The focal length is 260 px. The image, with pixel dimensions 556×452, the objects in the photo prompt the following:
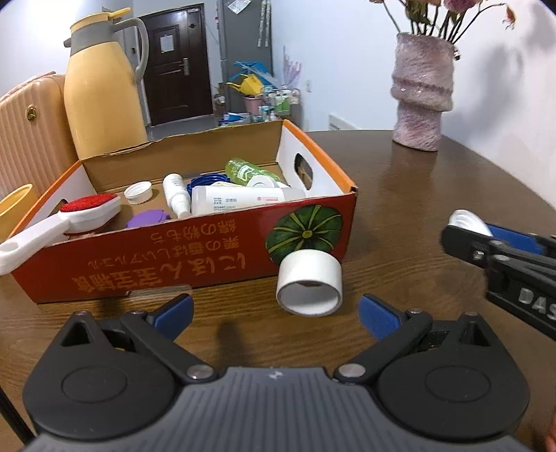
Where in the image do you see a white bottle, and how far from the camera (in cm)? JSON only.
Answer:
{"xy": [240, 200], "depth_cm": 17.5}

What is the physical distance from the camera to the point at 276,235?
7.18 inches

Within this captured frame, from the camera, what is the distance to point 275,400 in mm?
49

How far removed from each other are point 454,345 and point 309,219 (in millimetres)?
131

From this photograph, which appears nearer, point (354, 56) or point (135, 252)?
point (135, 252)

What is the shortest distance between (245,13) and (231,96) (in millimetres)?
1021

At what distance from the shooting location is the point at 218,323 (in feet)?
0.58

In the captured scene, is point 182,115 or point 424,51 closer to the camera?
point 424,51

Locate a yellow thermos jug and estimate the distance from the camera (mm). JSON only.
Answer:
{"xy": [103, 90], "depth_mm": 296}

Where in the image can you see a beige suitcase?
(30, 136)

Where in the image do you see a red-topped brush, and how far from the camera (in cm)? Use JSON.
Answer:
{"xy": [70, 217], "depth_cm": 18.4}

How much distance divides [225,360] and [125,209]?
0.25 metres

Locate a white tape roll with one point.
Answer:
[309, 287]

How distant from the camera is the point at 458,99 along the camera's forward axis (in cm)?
49.9

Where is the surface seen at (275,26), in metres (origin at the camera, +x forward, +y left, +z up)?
(2.004, 0.012, 2.050)

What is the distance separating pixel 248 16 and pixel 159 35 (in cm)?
216.5

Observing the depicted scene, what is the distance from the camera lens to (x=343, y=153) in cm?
43.3

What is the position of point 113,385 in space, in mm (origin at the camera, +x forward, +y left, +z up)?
(46, 40, -37)

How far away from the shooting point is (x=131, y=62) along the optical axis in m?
3.00

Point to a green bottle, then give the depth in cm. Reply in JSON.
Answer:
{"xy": [243, 170], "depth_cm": 30.7}

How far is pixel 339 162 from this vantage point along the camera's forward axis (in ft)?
1.30

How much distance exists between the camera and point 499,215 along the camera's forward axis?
272mm

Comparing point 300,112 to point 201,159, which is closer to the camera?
point 201,159
